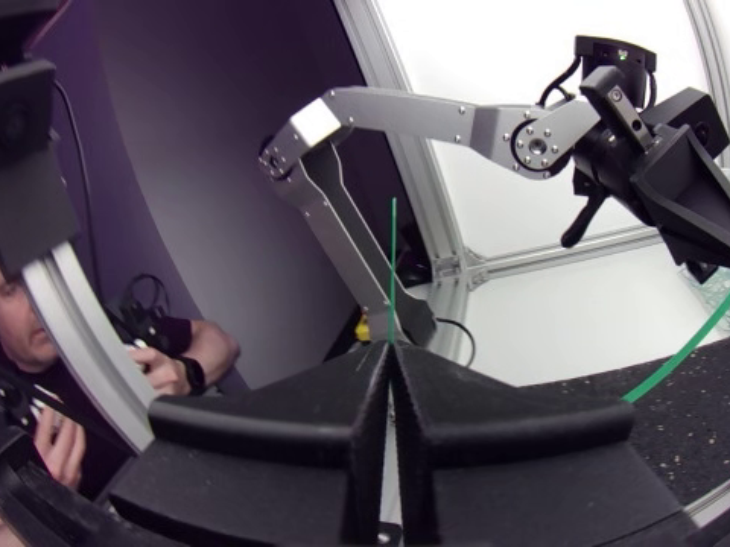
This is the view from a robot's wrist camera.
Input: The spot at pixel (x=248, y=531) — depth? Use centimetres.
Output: ~3.3 centimetres.
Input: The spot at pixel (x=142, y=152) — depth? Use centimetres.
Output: ~111.6 centimetres.
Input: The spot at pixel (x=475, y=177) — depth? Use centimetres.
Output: ~68.9 centimetres.
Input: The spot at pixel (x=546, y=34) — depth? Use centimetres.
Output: ~48.8 centimetres.
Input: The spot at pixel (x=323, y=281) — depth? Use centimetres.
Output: ~210.7 centimetres.
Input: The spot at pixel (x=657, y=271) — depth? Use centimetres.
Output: ~49.0 centimetres.
